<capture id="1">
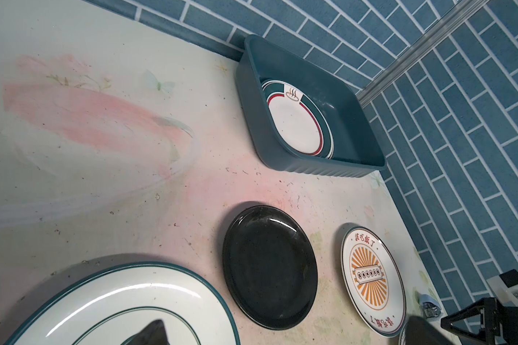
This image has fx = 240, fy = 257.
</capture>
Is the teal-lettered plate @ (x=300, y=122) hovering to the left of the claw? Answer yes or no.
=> no
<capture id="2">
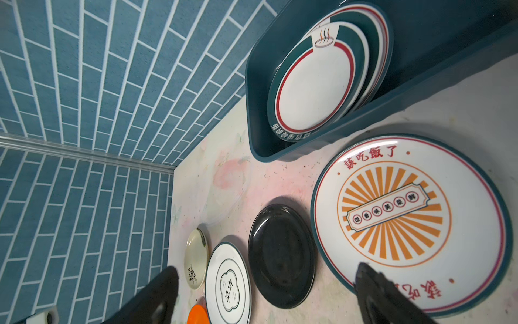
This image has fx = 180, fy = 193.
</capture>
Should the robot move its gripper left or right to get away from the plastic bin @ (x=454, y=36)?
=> left
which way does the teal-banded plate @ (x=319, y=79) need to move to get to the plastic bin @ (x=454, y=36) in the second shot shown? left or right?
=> right
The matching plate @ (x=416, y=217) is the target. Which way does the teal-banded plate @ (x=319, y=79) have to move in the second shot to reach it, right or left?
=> right
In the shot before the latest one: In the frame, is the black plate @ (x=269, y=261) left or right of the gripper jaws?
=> left
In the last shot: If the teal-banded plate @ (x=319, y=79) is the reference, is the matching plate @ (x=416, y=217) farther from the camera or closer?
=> closer
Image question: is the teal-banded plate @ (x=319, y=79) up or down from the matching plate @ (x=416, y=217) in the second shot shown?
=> up
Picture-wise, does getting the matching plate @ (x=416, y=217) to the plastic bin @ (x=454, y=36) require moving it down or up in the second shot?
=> up
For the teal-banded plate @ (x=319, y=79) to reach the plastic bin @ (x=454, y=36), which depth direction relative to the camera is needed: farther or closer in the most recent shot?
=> closer
